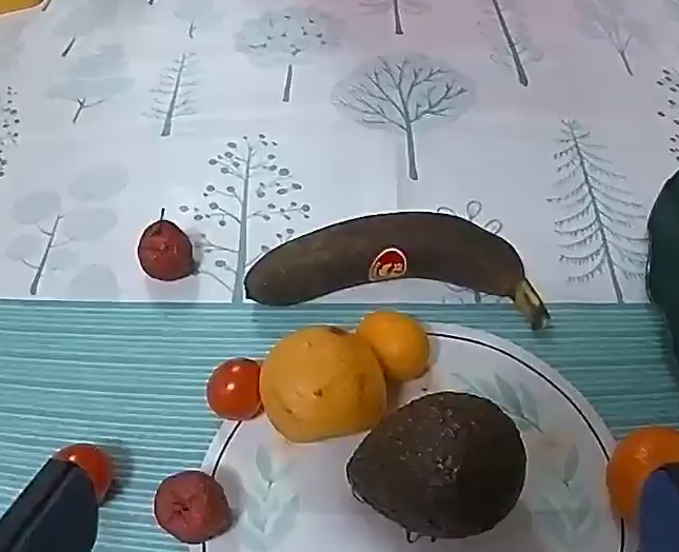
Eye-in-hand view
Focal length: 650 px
Estimate depth: point (28, 72).
1: 18.8 inches 2: 3.9 inches 3: 8.6 inches 4: 1.8 inches
Answer:
1: 18.8 inches
Estimate depth: point (373, 137).
1: 2.8 inches 2: 5.0 inches 3: 15.9 inches 4: 8.9 inches
Answer:
3: 15.9 inches
Estimate depth: point (24, 213).
1: 15.2 inches 2: 60.7 inches 3: 30.4 inches
Answer:
1: 15.2 inches
Estimate depth: point (174, 289).
1: 20.0 inches 2: 13.7 inches 3: 9.3 inches
Answer:
2: 13.7 inches
Estimate depth: point (298, 499).
1: 2.5 inches 2: 11.0 inches 3: 5.3 inches 4: 1.2 inches
Answer:
2: 11.0 inches
Estimate depth: point (506, 526).
1: 10.5 inches 2: 6.1 inches
Answer:
1: 10.5 inches
I want to know how far point (307, 28) is from the camera.
1: 9.4 inches 2: 18.8 inches 3: 37.7 inches
Answer:
2: 18.8 inches
What is the distance between point (373, 137) and point (298, 499), measured point to point?
1: 19.4 inches 2: 41.7 inches 3: 9.1 inches
Answer:
3: 9.1 inches
